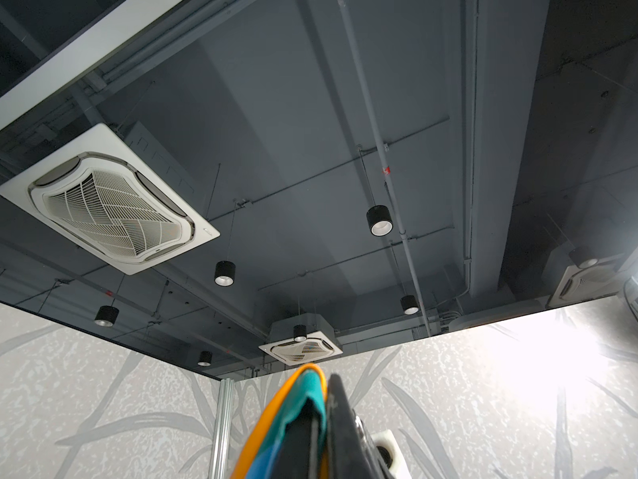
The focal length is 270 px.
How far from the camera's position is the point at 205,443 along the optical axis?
2.345 feet

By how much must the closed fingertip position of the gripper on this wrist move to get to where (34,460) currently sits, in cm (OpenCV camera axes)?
(-44.4, 27.3, 32.2)

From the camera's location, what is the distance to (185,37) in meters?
1.444

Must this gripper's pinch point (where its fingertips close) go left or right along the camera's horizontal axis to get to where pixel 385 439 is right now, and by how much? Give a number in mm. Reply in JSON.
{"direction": "right", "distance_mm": 51}

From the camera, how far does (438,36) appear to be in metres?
1.972

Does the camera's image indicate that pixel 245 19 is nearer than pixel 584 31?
Yes

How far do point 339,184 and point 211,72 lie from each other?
145.9 centimetres

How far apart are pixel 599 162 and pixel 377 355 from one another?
364.9cm

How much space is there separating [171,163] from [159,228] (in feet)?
1.461

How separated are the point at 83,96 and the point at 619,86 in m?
4.003

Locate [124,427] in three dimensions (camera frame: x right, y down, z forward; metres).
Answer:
(-0.399, 0.360, 0.546)

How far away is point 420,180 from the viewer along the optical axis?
9.440ft

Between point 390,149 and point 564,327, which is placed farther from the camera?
point 390,149

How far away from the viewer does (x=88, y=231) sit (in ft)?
6.095

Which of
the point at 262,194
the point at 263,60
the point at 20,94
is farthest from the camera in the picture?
the point at 262,194

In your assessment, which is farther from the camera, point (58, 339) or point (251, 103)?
point (251, 103)

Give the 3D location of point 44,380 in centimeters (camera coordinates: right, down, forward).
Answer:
(-46.6, 22.4, 45.1)

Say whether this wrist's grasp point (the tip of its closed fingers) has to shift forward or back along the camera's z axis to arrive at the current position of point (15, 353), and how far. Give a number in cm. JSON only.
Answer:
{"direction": "forward", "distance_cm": 33.2}

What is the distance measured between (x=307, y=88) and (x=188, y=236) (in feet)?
4.708

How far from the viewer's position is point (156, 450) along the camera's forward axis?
1.946 feet

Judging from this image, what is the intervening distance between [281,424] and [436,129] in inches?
111.53

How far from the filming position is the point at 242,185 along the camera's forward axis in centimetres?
275.5

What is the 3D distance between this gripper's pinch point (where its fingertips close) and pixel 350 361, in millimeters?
702

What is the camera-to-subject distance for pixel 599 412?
0.519m

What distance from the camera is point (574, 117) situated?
8.165ft

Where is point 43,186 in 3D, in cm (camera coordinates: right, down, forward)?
(-165.0, -29.6, 158.2)

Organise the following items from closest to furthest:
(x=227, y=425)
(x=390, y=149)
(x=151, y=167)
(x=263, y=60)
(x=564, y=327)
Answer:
(x=564, y=327) → (x=227, y=425) → (x=151, y=167) → (x=263, y=60) → (x=390, y=149)
